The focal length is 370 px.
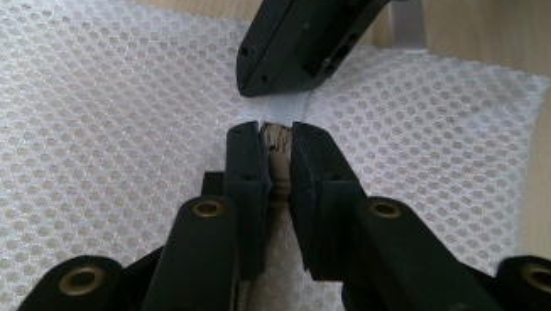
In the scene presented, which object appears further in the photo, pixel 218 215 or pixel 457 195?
pixel 457 195

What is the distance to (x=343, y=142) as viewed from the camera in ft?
0.40

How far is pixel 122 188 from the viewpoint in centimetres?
10.6

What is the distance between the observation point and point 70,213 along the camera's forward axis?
0.10 metres

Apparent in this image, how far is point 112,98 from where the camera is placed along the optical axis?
0.12 meters

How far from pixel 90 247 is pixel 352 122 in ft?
0.29

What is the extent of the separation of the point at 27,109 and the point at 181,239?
0.09m

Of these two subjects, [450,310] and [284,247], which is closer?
[450,310]

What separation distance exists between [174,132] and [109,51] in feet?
0.12

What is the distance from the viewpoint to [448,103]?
5.13 inches

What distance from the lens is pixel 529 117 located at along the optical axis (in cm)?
12.5

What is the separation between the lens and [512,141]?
0.411 ft

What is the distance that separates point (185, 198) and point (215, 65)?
47mm

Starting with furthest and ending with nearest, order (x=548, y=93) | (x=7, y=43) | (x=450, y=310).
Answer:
(x=548, y=93)
(x=7, y=43)
(x=450, y=310)

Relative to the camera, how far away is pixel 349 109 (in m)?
0.13

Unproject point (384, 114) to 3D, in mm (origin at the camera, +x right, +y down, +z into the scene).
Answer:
(37, -14, 127)

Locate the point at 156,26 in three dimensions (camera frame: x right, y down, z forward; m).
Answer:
(-0.042, -0.045, 0.125)
